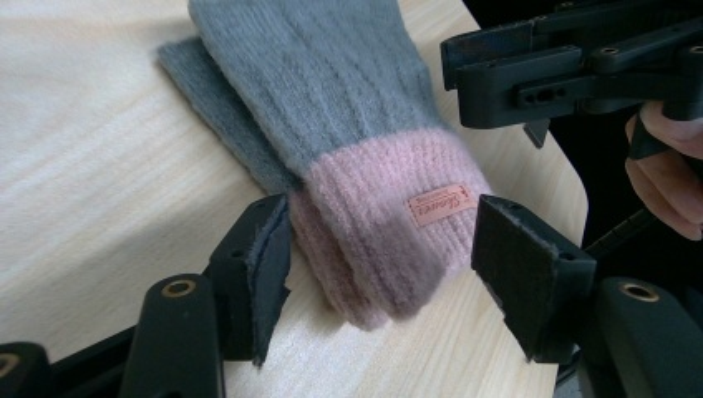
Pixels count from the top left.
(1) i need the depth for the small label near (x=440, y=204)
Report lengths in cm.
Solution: 13 centimeters, roughly.
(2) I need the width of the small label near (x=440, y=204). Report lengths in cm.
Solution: 1 centimeter, roughly.
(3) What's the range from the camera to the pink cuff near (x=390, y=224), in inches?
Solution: About 5 inches from the camera.
